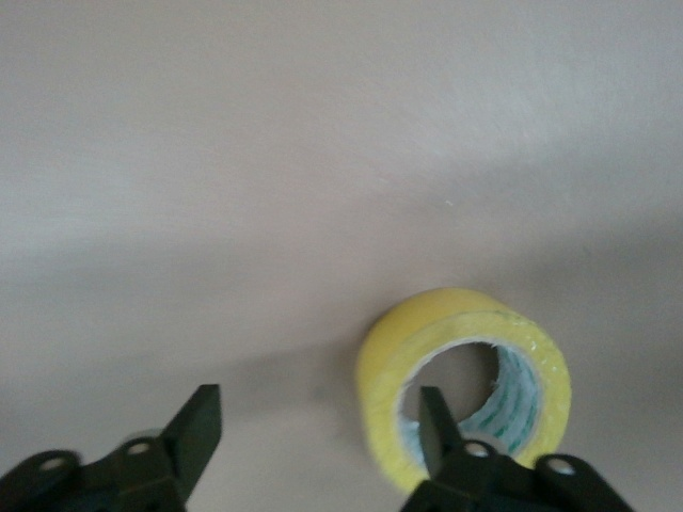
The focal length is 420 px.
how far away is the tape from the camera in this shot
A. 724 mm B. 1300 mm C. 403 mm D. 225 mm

D.

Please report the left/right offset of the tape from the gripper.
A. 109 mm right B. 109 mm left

A.

